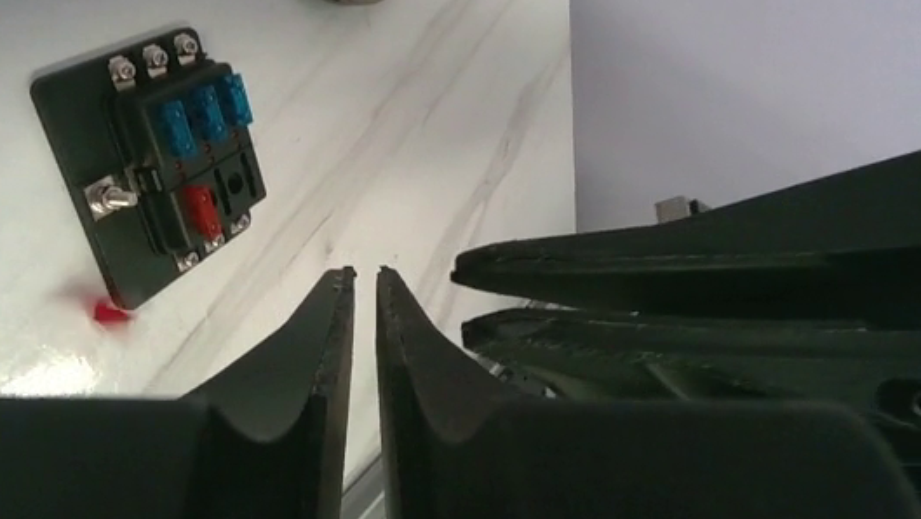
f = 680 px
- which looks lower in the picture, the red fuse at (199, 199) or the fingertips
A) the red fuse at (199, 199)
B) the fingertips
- B) the fingertips
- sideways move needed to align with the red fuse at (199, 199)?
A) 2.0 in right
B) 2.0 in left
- B) 2.0 in left
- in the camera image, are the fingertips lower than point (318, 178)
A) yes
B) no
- A) yes
